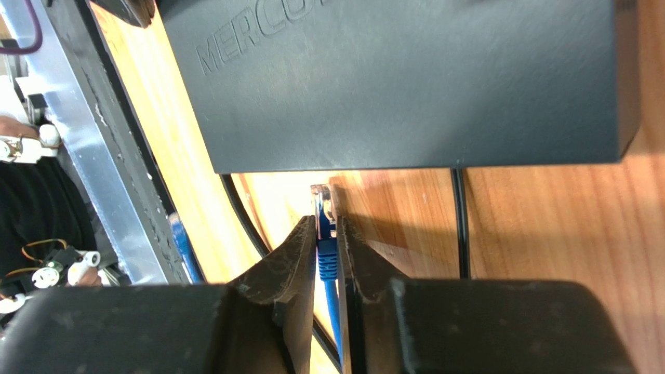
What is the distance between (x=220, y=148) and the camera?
0.160m

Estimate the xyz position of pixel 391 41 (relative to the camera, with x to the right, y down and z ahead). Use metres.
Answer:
(0.014, -0.033, 0.076)

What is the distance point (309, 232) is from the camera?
0.122 metres

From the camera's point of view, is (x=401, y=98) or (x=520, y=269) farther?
(x=520, y=269)

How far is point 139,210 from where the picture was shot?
0.427 meters

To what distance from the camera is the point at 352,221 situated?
5.81 inches

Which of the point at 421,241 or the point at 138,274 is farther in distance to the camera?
the point at 138,274

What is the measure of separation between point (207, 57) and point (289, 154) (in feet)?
0.182

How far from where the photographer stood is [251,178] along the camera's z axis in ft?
0.653

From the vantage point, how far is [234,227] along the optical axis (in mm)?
245

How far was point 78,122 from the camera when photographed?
0.506 meters

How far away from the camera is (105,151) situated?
1.460ft

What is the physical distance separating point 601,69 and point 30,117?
3.330 feet

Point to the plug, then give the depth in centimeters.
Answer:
(322, 209), 14.2 centimeters

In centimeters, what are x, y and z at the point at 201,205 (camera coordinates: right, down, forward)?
(-10.6, 1.6, 27.9)

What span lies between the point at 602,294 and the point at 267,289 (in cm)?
8.6

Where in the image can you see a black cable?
(461,226)

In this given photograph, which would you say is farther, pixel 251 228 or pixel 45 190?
pixel 45 190

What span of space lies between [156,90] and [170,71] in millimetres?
38
